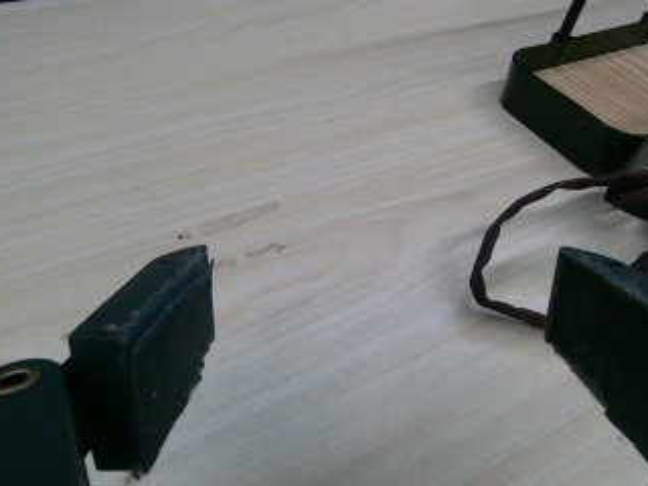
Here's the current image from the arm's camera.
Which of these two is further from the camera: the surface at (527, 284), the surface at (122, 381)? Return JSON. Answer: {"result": "surface at (527, 284)"}
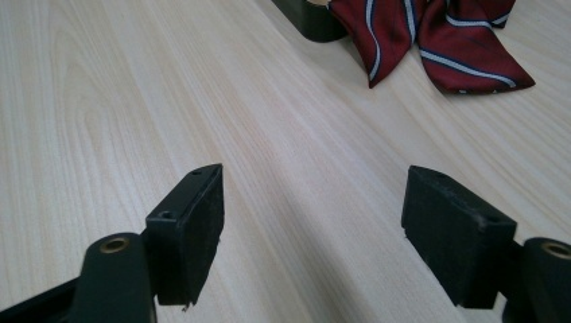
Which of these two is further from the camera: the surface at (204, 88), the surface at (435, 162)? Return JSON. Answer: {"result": "surface at (204, 88)"}
